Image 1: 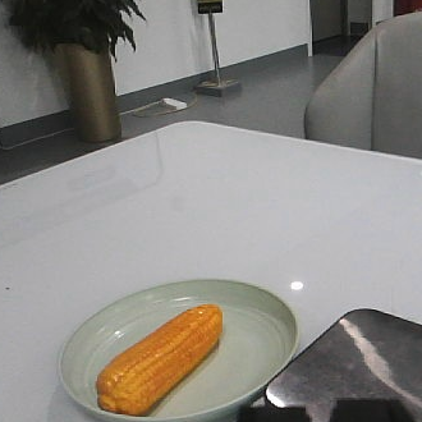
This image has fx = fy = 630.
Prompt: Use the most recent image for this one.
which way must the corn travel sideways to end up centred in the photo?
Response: right

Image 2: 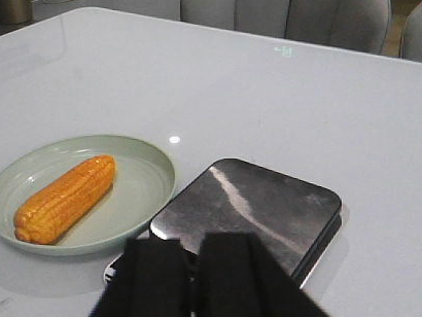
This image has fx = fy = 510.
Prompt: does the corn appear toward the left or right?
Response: left

